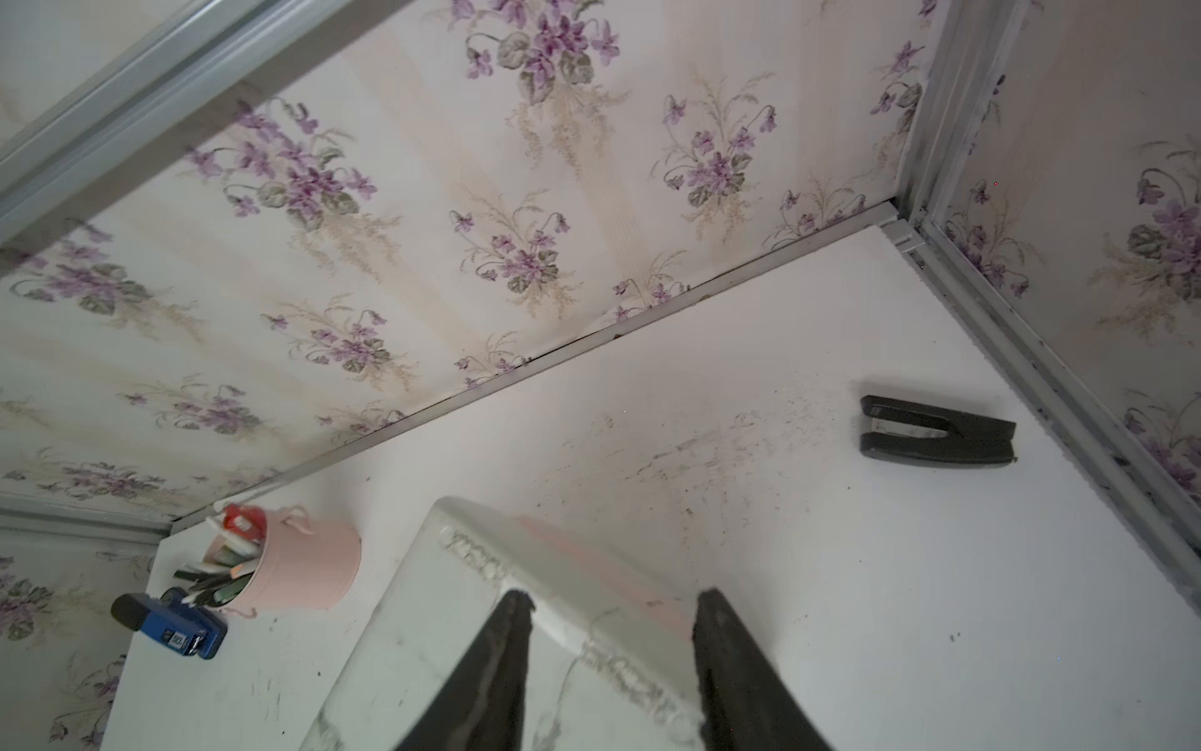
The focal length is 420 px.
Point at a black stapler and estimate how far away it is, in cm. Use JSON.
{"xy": [936, 436], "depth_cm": 35.8}
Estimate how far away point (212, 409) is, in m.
0.521
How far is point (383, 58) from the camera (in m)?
0.301
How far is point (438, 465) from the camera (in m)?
0.533
